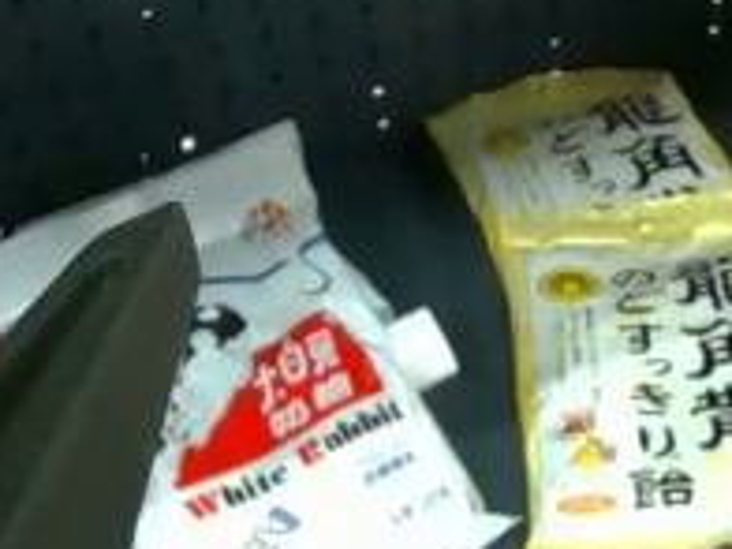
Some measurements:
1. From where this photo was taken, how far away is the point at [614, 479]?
approximately 453 mm
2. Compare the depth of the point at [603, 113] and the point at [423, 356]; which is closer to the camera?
the point at [423, 356]
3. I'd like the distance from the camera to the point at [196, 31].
approximately 579 mm
